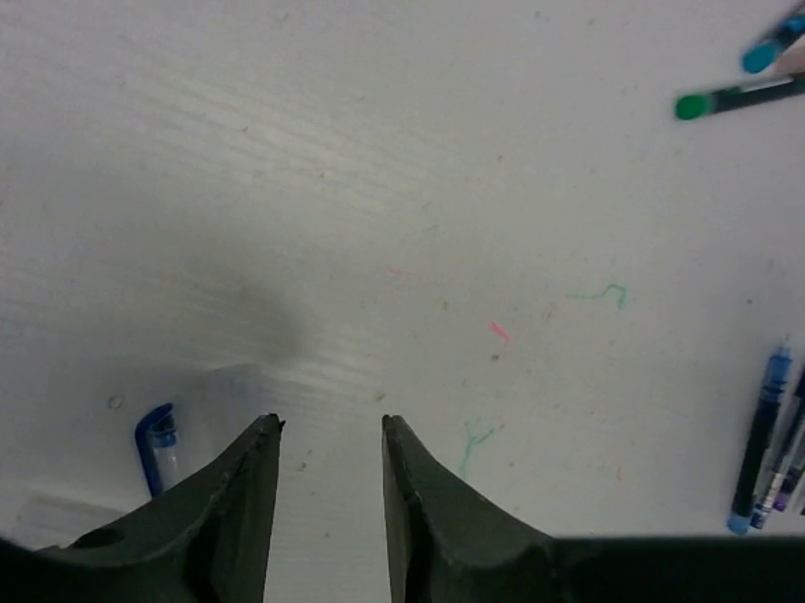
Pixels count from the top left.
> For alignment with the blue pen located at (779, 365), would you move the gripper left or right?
right
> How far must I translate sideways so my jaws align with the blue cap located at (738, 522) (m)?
right 0.230 metres
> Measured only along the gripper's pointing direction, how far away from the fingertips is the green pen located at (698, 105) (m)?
0.128 metres
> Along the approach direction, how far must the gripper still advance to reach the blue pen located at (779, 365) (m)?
0.101 metres
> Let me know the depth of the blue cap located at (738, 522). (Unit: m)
0.320 metres
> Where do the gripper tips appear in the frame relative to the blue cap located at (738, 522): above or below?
above
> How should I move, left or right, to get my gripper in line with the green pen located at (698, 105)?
right
